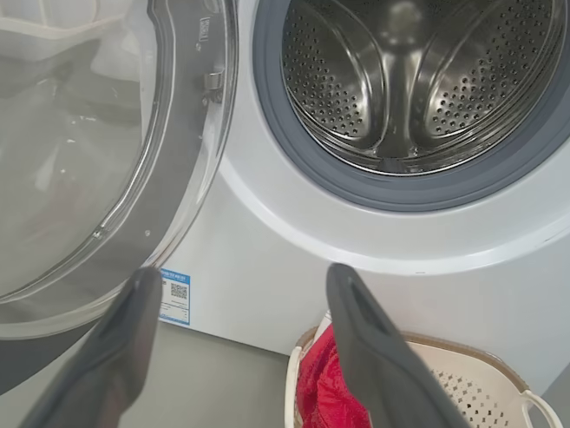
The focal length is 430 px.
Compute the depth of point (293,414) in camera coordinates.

~43.5 centimetres

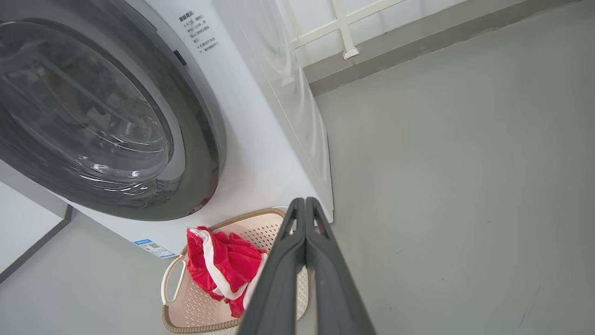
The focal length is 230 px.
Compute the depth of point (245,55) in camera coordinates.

~31.2 centimetres

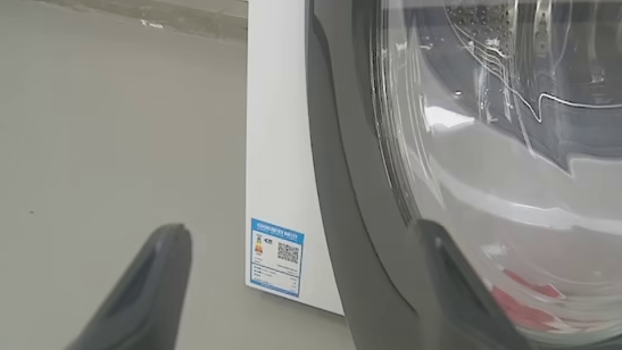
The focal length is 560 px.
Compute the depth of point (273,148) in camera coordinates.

~57.1 centimetres

